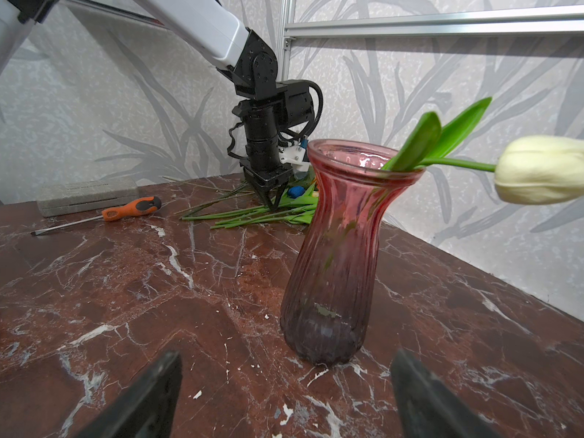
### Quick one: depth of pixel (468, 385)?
It's 0.286m away.

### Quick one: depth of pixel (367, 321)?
It's 0.271m away.

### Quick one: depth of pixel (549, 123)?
It's 0.430m away.

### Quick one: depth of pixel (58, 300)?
It's 0.297m away.

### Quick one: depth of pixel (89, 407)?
It's 0.212m away.

